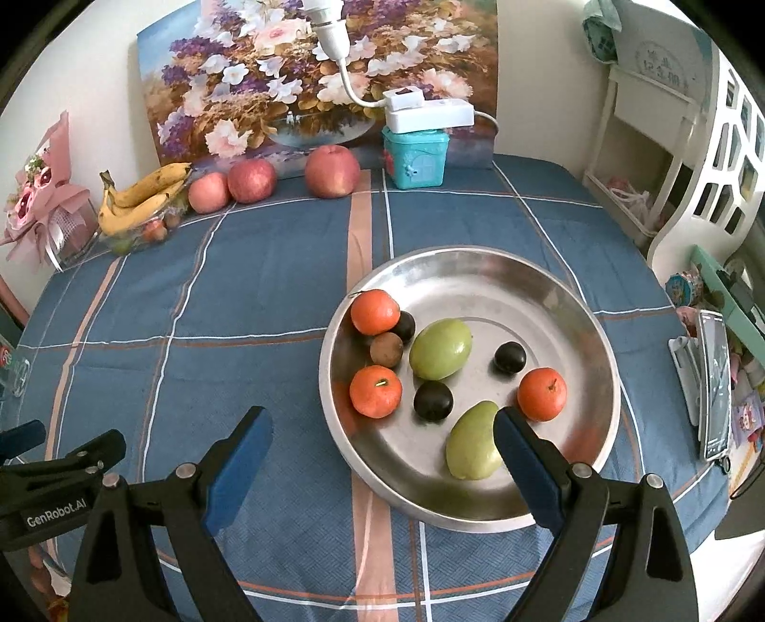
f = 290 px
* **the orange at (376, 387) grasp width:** 1.4 inches
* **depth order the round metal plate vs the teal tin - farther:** the teal tin
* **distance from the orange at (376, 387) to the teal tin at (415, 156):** 12.3 inches
